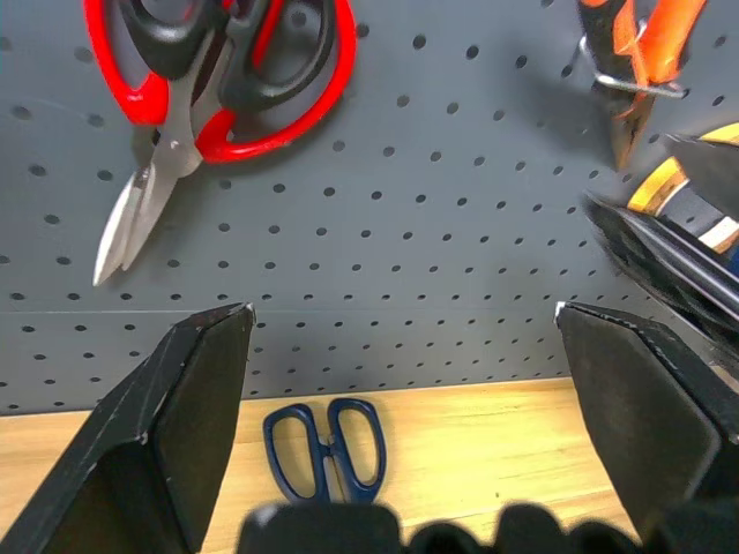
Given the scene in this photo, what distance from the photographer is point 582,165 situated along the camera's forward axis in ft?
0.788

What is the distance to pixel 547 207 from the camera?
0.256 meters

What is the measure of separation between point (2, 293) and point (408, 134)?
8.35 inches

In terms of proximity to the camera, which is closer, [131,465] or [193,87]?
[131,465]

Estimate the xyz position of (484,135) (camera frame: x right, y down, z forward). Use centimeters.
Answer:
(5.5, -6.8, 21.4)

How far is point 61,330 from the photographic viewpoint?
0.246m

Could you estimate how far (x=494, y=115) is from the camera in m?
0.208

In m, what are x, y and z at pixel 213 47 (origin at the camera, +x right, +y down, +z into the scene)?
(-0.050, -0.075, 0.145)

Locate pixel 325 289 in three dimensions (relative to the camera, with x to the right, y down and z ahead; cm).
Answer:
(-2.6, 0.6, 26.5)

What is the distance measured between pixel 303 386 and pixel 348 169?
17.9 cm

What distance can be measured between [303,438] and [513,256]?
0.610 feet

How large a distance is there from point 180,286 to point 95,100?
10.2cm

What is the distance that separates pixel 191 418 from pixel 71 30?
0.150 m

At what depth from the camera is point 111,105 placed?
0.168 metres

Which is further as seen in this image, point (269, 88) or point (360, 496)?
point (360, 496)

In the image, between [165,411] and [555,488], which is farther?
[555,488]

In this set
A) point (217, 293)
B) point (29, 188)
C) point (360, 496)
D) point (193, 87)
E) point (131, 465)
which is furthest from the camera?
point (360, 496)

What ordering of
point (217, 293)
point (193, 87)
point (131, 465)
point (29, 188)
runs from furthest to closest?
point (217, 293), point (29, 188), point (193, 87), point (131, 465)

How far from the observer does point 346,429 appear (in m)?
0.324

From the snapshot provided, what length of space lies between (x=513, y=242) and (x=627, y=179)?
0.237 feet

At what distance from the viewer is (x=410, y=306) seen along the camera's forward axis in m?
0.293

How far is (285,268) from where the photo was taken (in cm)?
24.7

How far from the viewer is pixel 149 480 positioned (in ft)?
0.205
